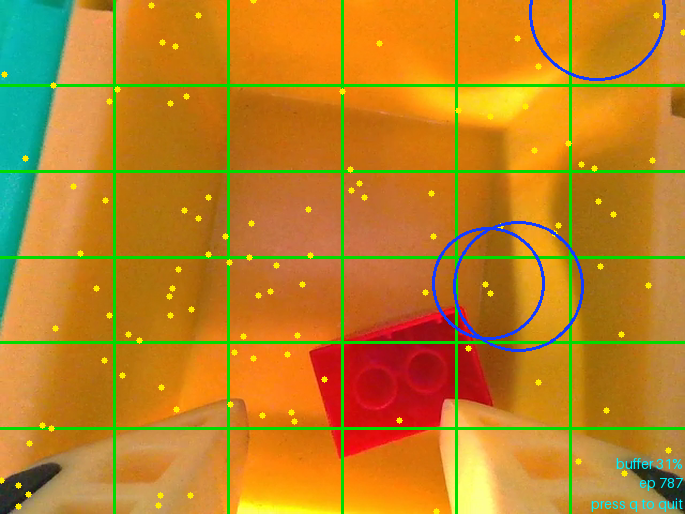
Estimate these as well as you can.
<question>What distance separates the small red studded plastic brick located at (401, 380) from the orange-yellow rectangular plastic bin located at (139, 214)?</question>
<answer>About 0.078 m.</answer>
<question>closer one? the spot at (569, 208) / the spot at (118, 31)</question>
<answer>The spot at (118, 31).</answer>
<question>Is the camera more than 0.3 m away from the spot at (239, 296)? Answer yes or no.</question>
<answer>No.</answer>
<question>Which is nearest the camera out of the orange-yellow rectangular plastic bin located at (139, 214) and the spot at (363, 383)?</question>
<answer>The orange-yellow rectangular plastic bin located at (139, 214).</answer>
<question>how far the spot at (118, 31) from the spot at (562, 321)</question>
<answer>About 0.113 m.</answer>
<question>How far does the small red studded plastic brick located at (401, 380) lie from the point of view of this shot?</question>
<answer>About 0.115 m.</answer>
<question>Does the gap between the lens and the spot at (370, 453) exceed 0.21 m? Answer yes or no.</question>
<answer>No.</answer>
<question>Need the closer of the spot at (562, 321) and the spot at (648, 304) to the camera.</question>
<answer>The spot at (648, 304).</answer>
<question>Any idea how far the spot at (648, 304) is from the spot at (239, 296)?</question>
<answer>About 0.113 m.</answer>
